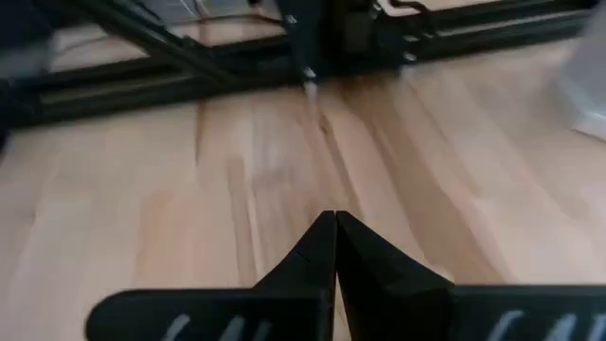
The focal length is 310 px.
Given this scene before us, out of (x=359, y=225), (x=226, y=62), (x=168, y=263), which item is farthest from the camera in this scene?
(x=226, y=62)

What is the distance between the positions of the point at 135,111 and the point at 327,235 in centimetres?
30.0

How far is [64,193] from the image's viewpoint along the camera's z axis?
25.3cm

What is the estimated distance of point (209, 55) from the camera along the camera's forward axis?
28.2 centimetres

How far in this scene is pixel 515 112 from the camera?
27.9 centimetres

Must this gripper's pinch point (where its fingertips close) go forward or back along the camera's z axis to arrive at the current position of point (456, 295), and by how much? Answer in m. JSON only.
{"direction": "back", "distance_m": 0.074}

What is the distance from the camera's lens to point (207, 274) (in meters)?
0.207

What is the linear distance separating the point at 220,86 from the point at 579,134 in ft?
1.080

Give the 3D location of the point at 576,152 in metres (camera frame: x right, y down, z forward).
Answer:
(0.221, -0.015, 0.250)

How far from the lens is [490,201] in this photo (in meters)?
0.228

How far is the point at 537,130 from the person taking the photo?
0.266m

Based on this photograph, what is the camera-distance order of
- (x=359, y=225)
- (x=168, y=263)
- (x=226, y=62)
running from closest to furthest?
(x=359, y=225) → (x=168, y=263) → (x=226, y=62)

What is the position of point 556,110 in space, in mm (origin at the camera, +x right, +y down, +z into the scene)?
(228, -56, 278)

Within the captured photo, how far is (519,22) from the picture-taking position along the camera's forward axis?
340 mm

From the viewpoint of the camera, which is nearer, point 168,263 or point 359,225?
point 359,225

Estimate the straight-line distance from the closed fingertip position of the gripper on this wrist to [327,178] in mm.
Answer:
140

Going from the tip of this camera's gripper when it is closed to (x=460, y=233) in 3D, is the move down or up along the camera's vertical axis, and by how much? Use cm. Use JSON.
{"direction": "down", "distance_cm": 2.6}

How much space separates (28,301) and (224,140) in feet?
0.579

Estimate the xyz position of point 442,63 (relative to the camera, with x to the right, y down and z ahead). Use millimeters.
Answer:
(144, -115, 325)

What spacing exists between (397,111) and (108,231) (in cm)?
26.3

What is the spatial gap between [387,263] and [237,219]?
0.180m

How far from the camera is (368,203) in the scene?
233mm

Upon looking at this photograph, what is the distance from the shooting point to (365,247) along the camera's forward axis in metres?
0.075

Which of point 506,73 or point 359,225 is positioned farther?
point 506,73

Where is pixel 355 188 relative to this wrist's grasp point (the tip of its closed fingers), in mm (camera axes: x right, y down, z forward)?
(27, -4, 132)
